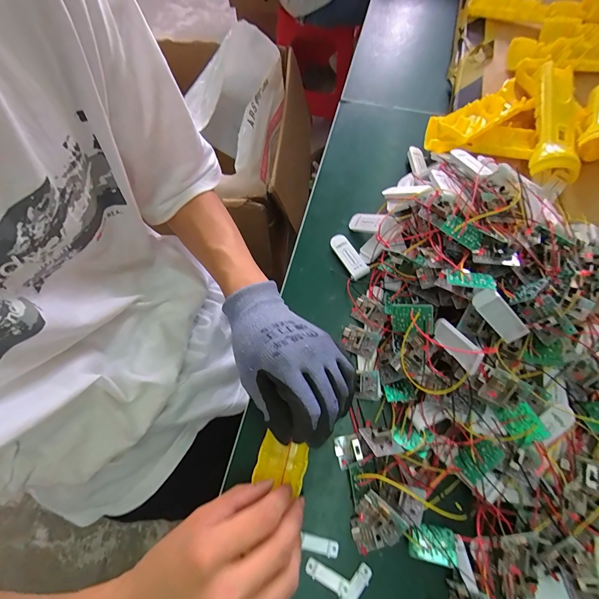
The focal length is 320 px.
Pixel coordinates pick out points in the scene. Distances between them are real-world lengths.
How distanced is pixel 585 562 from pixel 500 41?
2.073ft

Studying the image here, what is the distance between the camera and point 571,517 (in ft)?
0.770

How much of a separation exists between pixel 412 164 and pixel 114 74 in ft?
1.088

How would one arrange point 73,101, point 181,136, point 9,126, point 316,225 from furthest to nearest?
point 316,225
point 181,136
point 73,101
point 9,126

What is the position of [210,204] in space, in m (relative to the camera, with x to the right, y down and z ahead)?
(-0.107, -0.115, 0.386)

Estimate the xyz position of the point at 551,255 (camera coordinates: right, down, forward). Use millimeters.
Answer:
(208, -36, 265)

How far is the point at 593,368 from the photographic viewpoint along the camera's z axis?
0.271 metres

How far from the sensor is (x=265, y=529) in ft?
0.704

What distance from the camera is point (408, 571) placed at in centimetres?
25.7

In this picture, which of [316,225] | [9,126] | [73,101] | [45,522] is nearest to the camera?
[9,126]

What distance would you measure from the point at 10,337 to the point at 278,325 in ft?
0.640

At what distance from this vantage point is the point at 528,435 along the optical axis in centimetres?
25.2

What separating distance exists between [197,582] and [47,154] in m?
0.282

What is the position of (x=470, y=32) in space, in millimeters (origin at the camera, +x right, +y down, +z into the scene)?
(264, -411, 495)

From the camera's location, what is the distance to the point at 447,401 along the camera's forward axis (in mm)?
273

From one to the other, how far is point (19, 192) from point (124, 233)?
0.140m

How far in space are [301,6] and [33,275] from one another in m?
1.122

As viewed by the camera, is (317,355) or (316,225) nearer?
(317,355)

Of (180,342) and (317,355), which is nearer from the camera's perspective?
(317,355)

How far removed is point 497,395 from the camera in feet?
0.801

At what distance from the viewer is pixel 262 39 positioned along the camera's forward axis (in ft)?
2.556

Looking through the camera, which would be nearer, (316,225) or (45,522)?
(316,225)

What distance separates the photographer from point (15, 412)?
0.246 metres
